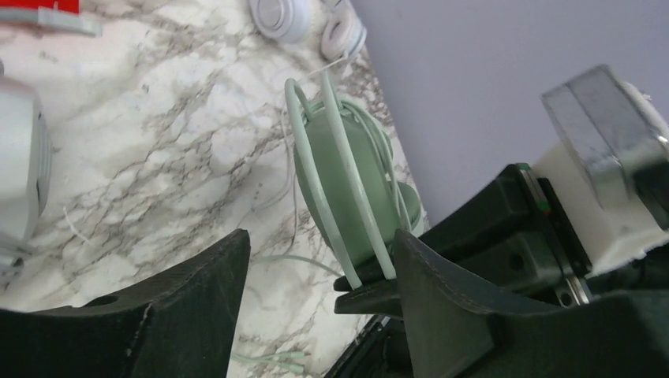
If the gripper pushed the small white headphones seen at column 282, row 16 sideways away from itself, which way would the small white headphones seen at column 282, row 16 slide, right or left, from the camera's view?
left
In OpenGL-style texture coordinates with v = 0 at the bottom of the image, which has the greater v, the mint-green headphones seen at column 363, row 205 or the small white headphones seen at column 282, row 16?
the small white headphones
